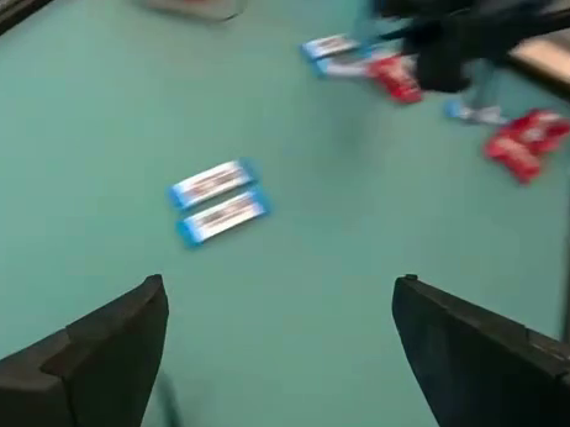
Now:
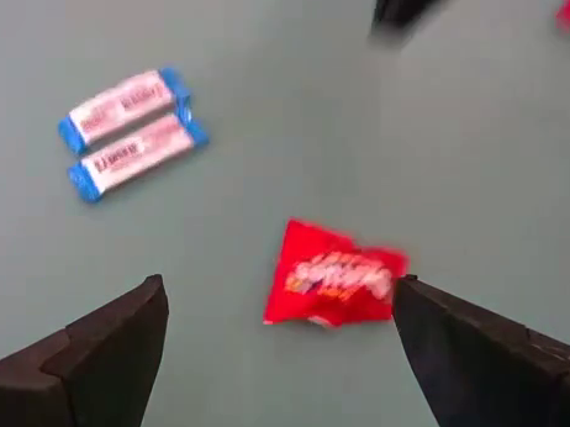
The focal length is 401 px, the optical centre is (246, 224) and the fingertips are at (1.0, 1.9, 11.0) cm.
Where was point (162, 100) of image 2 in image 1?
[242, 181]
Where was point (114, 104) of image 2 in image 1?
[209, 181]
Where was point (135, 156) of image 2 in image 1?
[223, 217]
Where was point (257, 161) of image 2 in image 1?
[302, 227]
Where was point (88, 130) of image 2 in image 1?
[190, 197]
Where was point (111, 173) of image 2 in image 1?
[208, 227]
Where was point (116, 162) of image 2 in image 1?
[210, 220]
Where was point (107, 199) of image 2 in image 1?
[204, 245]
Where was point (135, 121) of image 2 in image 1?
[223, 193]
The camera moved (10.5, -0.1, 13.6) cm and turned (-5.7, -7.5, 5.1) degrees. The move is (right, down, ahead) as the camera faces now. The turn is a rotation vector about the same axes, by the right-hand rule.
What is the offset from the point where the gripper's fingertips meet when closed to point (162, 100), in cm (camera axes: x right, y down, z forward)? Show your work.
Same point in image 1: (242, 181)
Lens distortion: small
Corrected for the turn = (242, 181) rotated by (5.7, 7.5, -5.1) degrees = (289, 138)
Parallax in x = 289 − 162 = 127 px
Pixels from centre = 289 − 246 = 43 px
Depth = (focal length × move right − pixels from centre × move ahead) / parallax = (401 × 10.5 − 43 × 13.6) / 127 = (4210.5 − 584.8) / 127 = 3625.7 / 127 = 28.5 cm
Right of the camera = (x − centre x) × depth / focal length = (162 − 246) × 28.5 / 401 = -6.0 cm
Down from the camera = (y − centre y) × depth / focal length = (100 − 224) × 28.5 / 401 = -8.8 cm
Offset = (right, down, depth) − fingertips = (-6.0, -8.8, 28.5) − (1.0, 1.9, 11.0) = (-7.0, -10.7, 17.5) cm
Between the fingers? no
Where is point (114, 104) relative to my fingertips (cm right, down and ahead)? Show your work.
Same point in image 1: (209, 181)
Lens distortion: small
Corrected for the turn = (209, 181) rotated by (5.7, 7.5, -5.1) degrees = (256, 142)
Parallax in x = 256 − 114 = 142 px
Pixels from centre = 256 − 246 = 10 px
Depth = (focal length × move right − pixels from centre × move ahead) / parallax = (401 × 10.5 − 10 × 13.6) / 142 = (4210.5 − 136) / 142 = 4074.5 / 142 = 28.7 cm
Right of the camera = (x − centre x) × depth / focal length = (114 − 246) × 28.7 / 401 = -9.4 cm
Down from the camera = (y − centre y) × depth / focal length = (104 − 224) × 28.7 / 401 = -8.6 cm
Offset = (right, down, depth) − fingertips = (-9.4, -8.6, 28.7) − (1.0, 1.9, 11.0) = (-10.4, -10.5, 17.7) cm
Between the fingers? no
